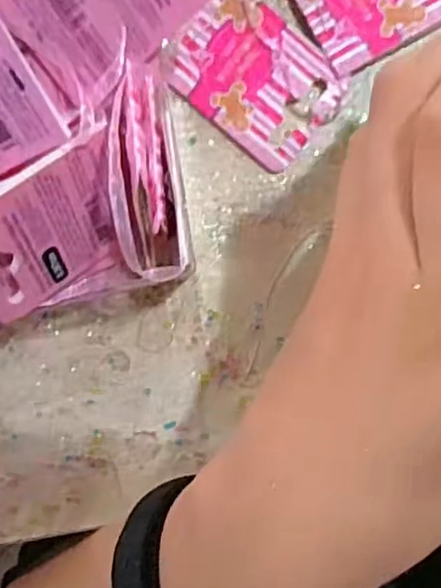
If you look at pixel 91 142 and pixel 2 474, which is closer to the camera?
pixel 91 142

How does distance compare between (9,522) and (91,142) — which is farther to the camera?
(9,522)

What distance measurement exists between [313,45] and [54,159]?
11.1cm

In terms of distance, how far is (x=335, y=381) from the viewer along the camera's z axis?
0.497 feet

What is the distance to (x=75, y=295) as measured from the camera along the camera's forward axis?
22.5cm

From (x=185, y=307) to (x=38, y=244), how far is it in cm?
6.7

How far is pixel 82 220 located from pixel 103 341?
59mm

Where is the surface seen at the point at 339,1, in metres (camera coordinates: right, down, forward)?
(0.044, -0.106, 0.243)

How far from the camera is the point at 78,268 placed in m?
0.220

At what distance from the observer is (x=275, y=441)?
6.38 inches

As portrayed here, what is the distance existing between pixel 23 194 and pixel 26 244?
0.058 feet

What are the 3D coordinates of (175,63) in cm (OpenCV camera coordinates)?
(-1.6, -8.4, 24.6)

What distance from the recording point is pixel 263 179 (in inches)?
9.85

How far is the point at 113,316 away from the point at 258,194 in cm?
7.3

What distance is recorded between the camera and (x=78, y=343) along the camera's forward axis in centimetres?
25.1

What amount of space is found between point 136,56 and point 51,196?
50 millimetres

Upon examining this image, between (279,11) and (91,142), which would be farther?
(279,11)

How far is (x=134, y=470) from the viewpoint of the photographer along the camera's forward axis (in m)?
0.251

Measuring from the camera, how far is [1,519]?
0.252m

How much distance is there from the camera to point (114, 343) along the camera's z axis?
25.1 centimetres

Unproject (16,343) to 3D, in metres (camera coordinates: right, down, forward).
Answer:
(-0.078, 0.019, 0.252)
